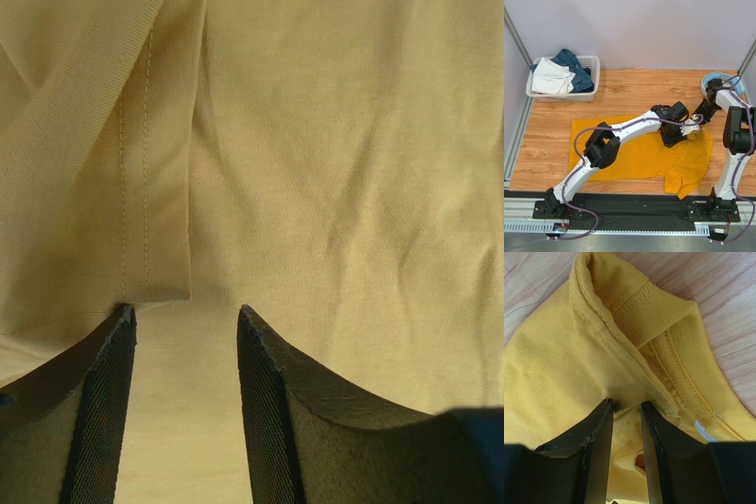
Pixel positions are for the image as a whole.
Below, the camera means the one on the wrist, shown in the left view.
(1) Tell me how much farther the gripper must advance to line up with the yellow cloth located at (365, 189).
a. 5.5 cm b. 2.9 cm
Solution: b. 2.9 cm
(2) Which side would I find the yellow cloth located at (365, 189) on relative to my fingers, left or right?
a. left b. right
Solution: b. right
